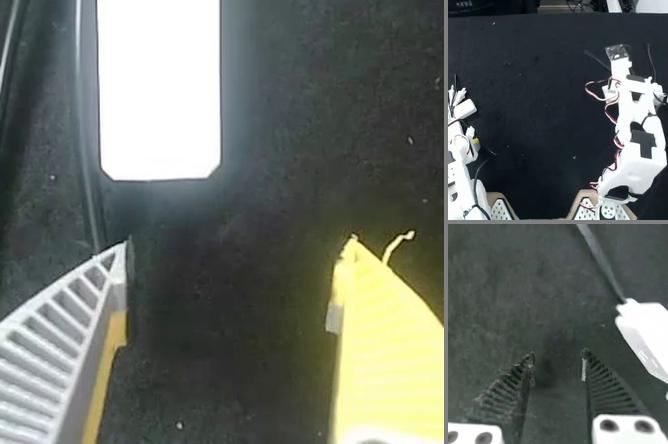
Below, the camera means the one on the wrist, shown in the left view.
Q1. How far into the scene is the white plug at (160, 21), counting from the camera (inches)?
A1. 4 inches

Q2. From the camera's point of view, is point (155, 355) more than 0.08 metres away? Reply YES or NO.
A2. YES

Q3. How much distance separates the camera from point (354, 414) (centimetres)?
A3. 9 centimetres

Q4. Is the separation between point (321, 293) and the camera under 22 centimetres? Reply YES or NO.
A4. YES

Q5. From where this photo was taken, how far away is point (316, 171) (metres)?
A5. 0.14 metres

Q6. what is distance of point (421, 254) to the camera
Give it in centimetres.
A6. 14 centimetres

